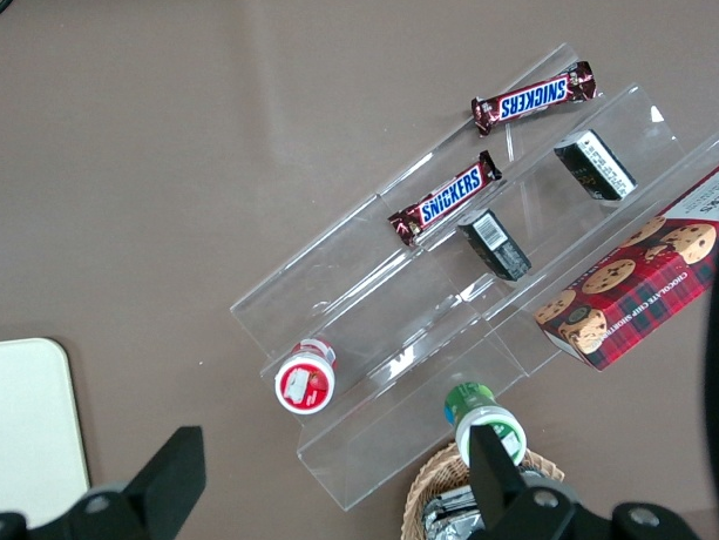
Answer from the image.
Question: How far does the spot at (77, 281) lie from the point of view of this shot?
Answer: 59.3 centimeters

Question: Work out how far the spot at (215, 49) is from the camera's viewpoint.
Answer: 56.8 centimeters

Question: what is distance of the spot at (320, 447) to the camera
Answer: 50.4 centimeters

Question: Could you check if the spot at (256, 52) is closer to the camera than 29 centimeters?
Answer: no

